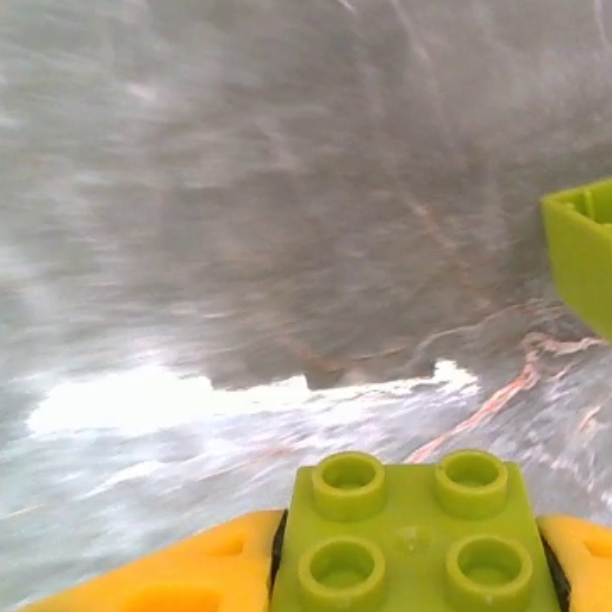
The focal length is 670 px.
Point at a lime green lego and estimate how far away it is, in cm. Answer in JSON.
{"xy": [417, 602], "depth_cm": 7.0}
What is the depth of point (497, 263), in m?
0.12
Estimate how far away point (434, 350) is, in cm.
12.3
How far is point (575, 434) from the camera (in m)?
0.13
